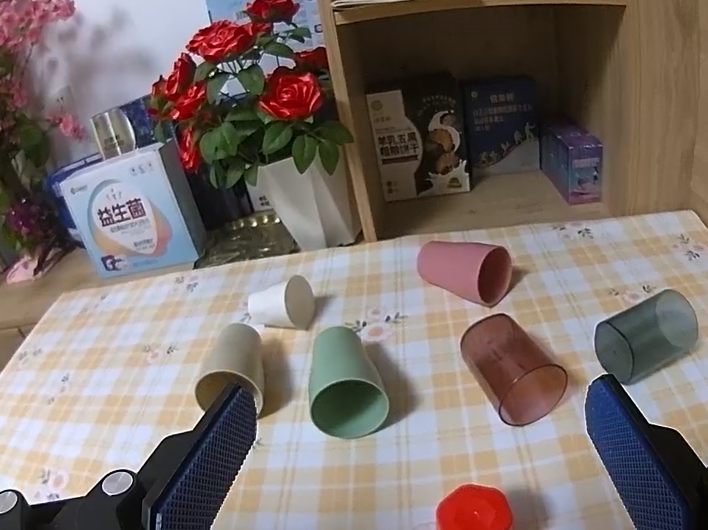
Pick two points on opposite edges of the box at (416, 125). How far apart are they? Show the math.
True span ≈ 22.9 cm
Edges: (411, 79), (426, 196)
Apparent span = √((426 − 411)² + (196 − 79)²) = 118 px
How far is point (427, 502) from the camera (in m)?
0.336
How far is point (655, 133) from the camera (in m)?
0.616
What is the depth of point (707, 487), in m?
0.067
